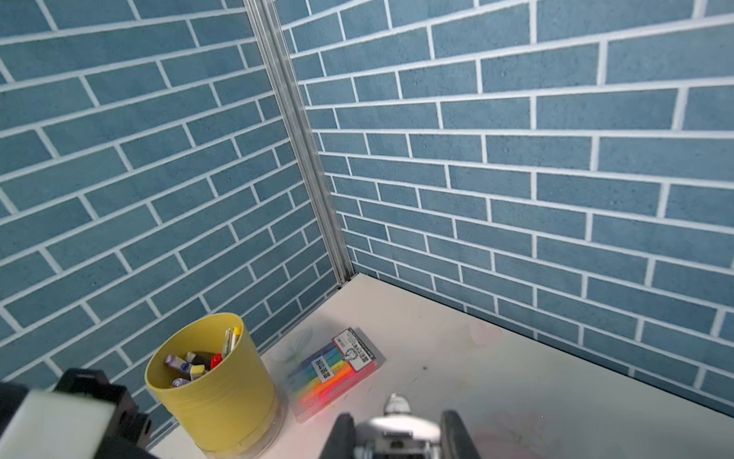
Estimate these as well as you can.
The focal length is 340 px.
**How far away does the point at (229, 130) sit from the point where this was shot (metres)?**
0.603 m

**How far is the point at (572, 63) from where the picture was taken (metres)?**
0.324 m

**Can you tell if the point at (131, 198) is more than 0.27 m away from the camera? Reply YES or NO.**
YES

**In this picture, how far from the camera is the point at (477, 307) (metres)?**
0.588 m

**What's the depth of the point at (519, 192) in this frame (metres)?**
0.430 m

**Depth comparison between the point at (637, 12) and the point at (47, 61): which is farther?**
The point at (47, 61)

